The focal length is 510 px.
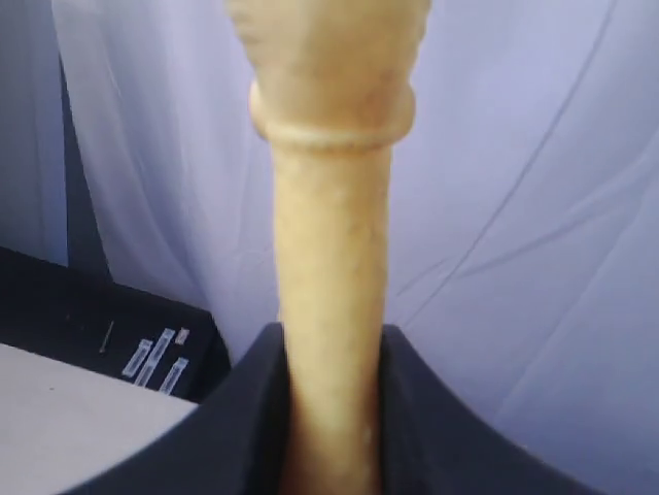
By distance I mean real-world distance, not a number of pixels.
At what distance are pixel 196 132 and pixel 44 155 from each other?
1.533 feet

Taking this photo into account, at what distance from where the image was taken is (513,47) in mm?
470

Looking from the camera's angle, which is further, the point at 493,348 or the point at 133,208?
the point at 133,208

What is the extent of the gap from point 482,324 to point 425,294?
81 millimetres

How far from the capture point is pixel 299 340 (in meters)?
0.092

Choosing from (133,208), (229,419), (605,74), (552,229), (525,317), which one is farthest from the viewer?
(133,208)

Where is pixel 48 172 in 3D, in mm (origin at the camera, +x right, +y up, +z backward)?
(-500, 93, -917)

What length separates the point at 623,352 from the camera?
2.030 feet

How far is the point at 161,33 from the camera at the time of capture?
533 millimetres

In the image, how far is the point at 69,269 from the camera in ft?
3.053

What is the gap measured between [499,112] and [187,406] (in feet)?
1.521

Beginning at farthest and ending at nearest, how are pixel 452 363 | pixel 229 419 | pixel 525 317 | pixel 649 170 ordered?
pixel 452 363, pixel 525 317, pixel 649 170, pixel 229 419

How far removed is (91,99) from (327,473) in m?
0.684

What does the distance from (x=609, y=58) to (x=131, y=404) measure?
1.952ft

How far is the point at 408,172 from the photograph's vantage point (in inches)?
21.54

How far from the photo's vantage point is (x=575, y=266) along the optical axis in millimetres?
572

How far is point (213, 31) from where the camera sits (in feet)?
1.674

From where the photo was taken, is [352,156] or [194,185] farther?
[194,185]

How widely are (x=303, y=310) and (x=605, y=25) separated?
1.564 ft

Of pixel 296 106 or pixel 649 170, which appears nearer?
pixel 296 106

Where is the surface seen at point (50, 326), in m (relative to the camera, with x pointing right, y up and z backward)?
(-0.451, -0.166, -0.833)

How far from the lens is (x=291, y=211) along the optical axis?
0.279 ft

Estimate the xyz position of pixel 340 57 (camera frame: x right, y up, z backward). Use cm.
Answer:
(0.2, 2.3, -7.1)
